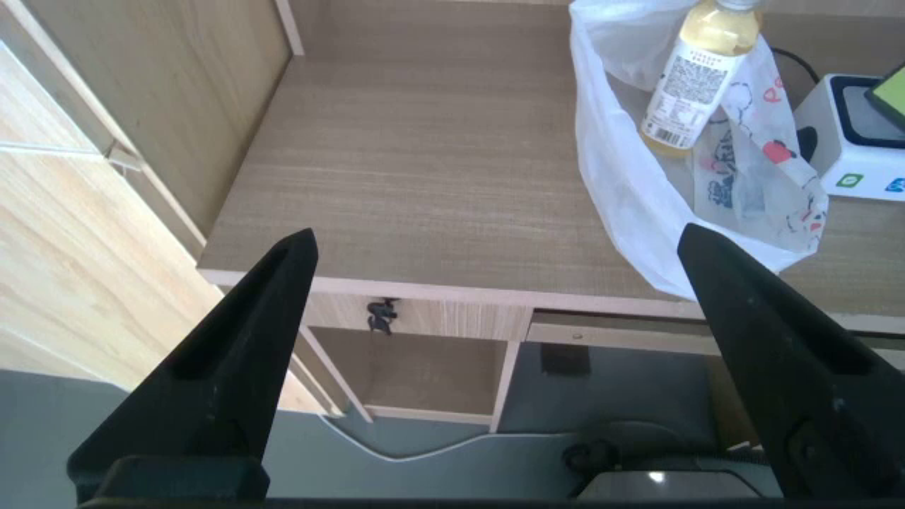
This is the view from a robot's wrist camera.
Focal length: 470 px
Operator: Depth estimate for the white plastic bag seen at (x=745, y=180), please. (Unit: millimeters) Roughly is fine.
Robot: The depth is 465 millimeters.
